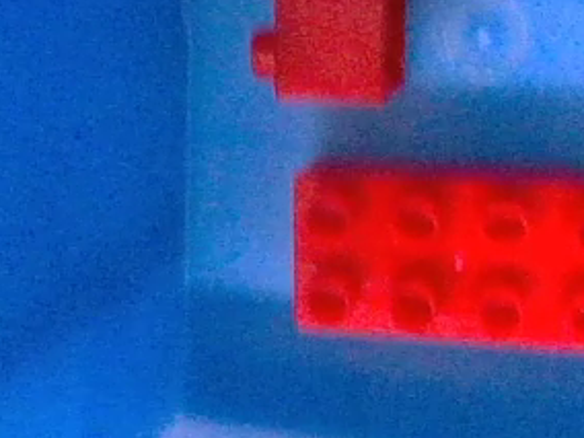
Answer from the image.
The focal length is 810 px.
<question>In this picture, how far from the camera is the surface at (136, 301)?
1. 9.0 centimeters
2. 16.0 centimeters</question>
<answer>2</answer>
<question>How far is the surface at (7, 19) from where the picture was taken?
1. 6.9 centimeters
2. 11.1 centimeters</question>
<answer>2</answer>
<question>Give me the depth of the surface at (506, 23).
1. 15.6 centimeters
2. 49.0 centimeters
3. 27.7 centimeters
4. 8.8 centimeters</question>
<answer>1</answer>
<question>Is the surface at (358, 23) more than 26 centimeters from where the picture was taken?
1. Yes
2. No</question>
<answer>2</answer>
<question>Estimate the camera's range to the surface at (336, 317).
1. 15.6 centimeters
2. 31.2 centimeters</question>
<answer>1</answer>
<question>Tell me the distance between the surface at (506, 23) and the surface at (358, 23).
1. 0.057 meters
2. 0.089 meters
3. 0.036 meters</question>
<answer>3</answer>
